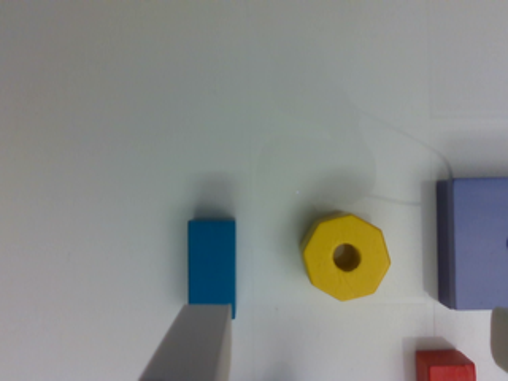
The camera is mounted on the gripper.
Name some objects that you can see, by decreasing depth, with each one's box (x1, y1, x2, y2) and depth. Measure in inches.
- yellow heptagonal block: [302, 214, 391, 302]; 12.2 in
- blue rectangular block: [187, 219, 237, 319]; 11.7 in
- red block: [416, 349, 476, 381]; 11.6 in
- purple block: [437, 178, 508, 310]; 11.5 in

